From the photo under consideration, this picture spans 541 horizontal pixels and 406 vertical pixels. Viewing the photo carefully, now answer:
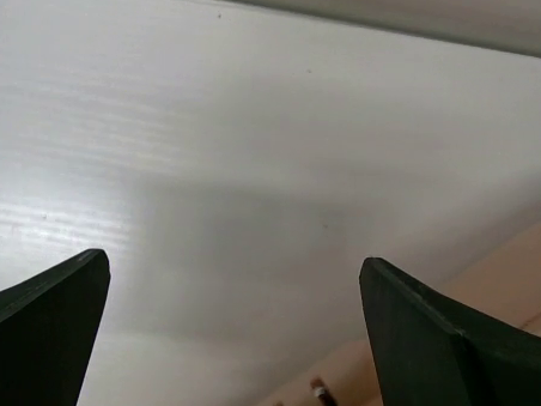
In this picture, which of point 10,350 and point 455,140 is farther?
point 455,140

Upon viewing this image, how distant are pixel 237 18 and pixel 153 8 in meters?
0.042

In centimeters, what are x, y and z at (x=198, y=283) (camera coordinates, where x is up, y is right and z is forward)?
(-4.1, -3.7, 23.6)

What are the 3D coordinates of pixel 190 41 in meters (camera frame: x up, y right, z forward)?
(0.081, -0.040, 0.235)

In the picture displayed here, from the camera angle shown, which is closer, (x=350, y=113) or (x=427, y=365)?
(x=427, y=365)

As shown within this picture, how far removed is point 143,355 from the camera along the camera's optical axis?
9.18 inches

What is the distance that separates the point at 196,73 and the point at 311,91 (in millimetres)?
59

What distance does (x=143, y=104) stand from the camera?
0.232 meters

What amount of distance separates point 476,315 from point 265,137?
161mm

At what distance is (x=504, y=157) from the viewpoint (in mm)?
259

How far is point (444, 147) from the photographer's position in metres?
0.255

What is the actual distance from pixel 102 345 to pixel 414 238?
0.559ft

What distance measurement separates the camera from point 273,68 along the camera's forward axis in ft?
0.790

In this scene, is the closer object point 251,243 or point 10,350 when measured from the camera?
point 10,350

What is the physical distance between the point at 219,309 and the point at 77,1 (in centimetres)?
16.8

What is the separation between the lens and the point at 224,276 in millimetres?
238

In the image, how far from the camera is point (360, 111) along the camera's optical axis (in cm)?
24.8

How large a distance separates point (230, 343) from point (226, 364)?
0.037 ft

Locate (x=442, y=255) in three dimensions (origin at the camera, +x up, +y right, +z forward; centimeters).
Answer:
(-2.8, 9.2, 25.5)

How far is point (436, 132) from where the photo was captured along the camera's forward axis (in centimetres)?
25.4

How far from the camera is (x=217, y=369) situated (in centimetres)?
23.9
